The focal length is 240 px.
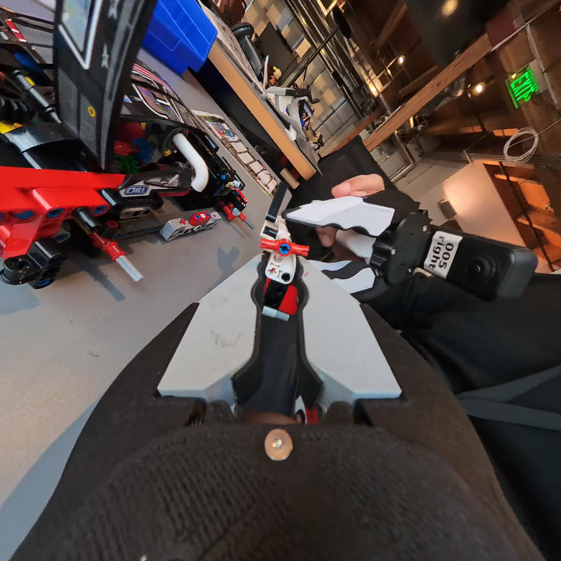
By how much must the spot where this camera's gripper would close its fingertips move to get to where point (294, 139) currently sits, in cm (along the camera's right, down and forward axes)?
(3.9, -38.6, 51.5)

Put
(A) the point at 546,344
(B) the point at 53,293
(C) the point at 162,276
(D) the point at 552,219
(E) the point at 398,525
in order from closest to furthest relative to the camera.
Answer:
(E) the point at 398,525 → (B) the point at 53,293 → (C) the point at 162,276 → (A) the point at 546,344 → (D) the point at 552,219

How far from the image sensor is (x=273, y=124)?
0.575 m

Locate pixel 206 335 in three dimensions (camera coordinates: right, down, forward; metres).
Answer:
(-0.025, 0.019, 0.080)

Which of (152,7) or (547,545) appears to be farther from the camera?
(547,545)

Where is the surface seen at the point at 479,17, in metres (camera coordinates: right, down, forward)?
(2.276, -3.016, 2.698)

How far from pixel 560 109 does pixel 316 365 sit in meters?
4.954

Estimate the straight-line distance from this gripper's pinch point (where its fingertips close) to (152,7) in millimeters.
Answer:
112

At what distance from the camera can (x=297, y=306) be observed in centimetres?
11.7

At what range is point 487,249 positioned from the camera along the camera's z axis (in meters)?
0.178

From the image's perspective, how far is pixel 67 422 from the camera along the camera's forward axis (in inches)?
3.43

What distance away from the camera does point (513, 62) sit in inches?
111.88

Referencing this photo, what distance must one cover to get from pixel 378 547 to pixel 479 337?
0.326 meters

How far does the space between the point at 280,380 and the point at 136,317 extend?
0.126 metres

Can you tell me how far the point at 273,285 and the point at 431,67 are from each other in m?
6.555

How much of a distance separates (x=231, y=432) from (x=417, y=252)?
24.5 cm

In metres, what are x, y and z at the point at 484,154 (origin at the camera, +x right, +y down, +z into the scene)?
(3.766, -2.339, 4.356)

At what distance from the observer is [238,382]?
69 millimetres

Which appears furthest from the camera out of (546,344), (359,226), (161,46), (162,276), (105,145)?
(161,46)

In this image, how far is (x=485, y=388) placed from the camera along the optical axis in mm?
231

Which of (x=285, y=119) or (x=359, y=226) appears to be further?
(x=285, y=119)

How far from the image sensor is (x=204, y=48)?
45.1cm

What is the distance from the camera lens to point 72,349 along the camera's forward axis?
10.1cm

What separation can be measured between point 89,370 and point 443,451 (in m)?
0.128

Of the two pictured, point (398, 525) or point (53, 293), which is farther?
point (53, 293)

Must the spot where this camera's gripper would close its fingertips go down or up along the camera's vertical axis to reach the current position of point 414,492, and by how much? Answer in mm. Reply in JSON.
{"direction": "down", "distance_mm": 54}

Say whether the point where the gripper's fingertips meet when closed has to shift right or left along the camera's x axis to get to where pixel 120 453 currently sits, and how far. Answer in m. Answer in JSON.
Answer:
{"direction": "left", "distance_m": 0.035}
